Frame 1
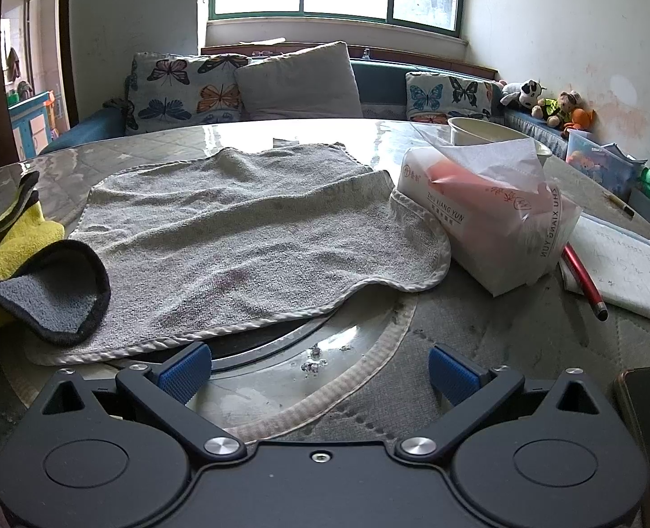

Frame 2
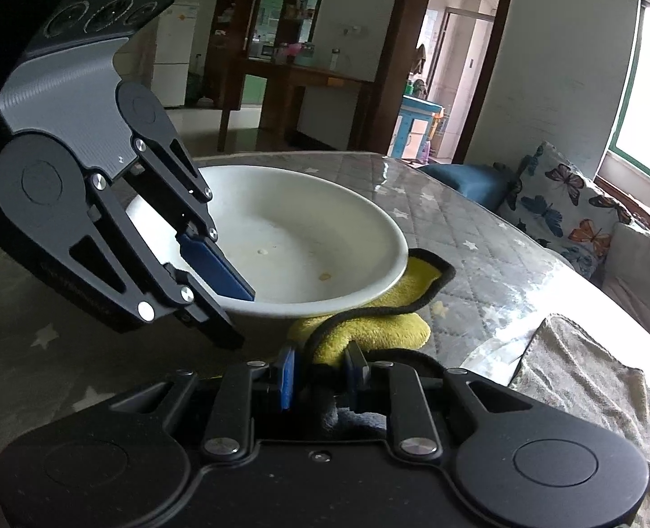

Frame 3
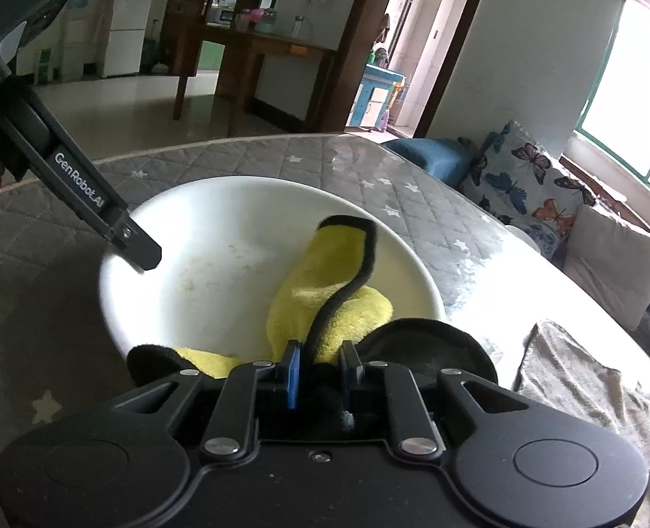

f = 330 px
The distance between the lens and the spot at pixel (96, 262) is 21 centimetres.
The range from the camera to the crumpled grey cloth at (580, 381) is 27 centimetres.
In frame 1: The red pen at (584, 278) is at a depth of 19 centimetres.
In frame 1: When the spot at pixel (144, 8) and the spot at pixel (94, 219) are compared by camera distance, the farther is the spot at pixel (144, 8).
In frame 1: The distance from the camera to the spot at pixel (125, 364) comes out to 15 centimetres.
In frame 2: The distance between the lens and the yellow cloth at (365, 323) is 15 centimetres.
